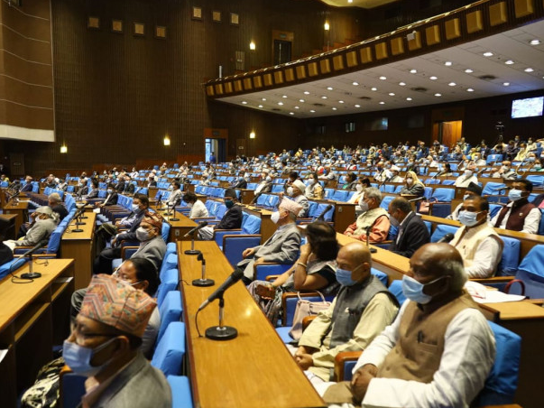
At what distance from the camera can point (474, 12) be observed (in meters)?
11.9

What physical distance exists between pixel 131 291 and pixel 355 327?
4.68 feet

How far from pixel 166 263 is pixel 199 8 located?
22.1 m

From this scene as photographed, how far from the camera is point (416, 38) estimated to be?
13.6 metres

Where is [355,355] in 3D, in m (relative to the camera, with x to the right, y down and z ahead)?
(0.40, 0.73, 2.16)

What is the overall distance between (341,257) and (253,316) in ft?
1.97

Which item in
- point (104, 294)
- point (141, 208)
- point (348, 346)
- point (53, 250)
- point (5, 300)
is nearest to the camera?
point (104, 294)

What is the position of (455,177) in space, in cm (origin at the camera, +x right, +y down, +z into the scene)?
(432, -62, 1080)

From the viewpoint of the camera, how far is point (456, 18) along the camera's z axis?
1236cm

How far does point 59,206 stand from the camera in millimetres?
7012

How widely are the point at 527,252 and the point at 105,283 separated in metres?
3.65

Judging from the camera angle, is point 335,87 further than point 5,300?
Yes

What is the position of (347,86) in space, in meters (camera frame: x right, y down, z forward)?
(3.09, -4.82, 18.64)

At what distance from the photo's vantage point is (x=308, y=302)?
2899 millimetres

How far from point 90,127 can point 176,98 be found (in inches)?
178

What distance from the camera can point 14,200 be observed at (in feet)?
31.3

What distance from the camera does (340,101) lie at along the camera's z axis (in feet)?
72.2

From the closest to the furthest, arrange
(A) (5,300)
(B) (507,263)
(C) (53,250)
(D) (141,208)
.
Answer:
(A) (5,300) < (B) (507,263) < (C) (53,250) < (D) (141,208)

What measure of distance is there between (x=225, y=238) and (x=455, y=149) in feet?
47.9

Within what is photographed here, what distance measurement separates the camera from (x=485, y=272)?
3.47 m

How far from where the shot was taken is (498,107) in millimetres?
19397

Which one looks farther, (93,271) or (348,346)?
(93,271)

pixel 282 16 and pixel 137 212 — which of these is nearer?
pixel 137 212
